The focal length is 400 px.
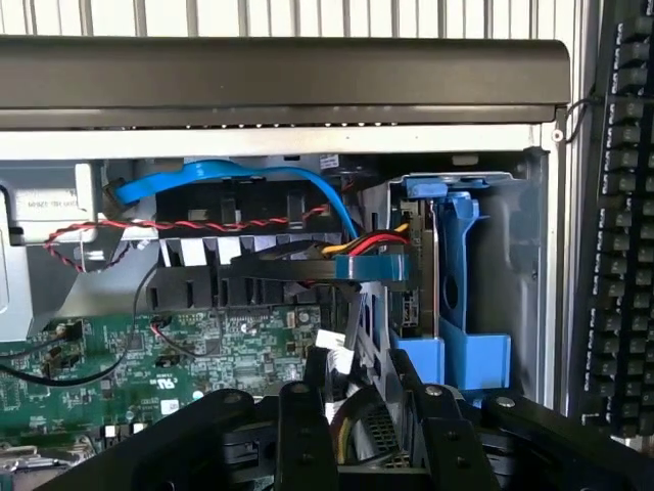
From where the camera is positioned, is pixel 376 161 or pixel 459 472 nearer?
pixel 459 472

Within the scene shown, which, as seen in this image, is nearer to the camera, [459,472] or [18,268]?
[459,472]

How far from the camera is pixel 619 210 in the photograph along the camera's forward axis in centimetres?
32.7

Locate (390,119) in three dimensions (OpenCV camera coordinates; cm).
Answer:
(2.6, -5.3, 16.4)

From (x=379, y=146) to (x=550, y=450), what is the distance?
0.390 ft

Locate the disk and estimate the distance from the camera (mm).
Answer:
[425,266], 189 mm

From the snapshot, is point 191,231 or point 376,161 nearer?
point 376,161

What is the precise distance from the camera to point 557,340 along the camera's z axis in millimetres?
181

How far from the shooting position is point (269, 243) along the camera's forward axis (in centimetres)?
23.4

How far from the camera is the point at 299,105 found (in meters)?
0.159

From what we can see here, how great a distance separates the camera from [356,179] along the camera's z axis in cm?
22.0

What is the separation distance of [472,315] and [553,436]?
0.166m

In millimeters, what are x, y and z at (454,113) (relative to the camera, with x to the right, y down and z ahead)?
(53, -57, 166)

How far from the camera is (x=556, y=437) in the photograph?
0.086 meters

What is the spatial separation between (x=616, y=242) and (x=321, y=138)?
0.293 m

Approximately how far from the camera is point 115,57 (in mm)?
152

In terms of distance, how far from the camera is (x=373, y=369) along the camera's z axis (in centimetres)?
23.2

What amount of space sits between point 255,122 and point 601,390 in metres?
0.362
